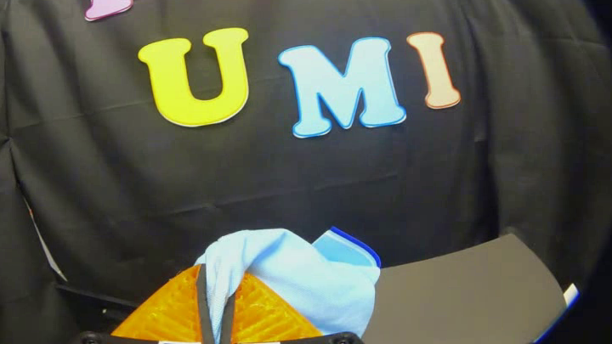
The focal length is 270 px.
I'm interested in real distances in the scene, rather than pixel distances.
Question: how far apart the point at (247, 57) and the point at (179, 172)
Tell me briefly.
Answer: Straight line: 43.2 centimetres.

Question: Find the distance between the point at (269, 149) and the point at (68, 309). Answer in a sentence.
Answer: They're about 94.5 centimetres apart.

Question: How far away does the point at (179, 172) sit from the point where this was shot? Answer in a sentence.
Answer: I'd estimate 72.4 centimetres.

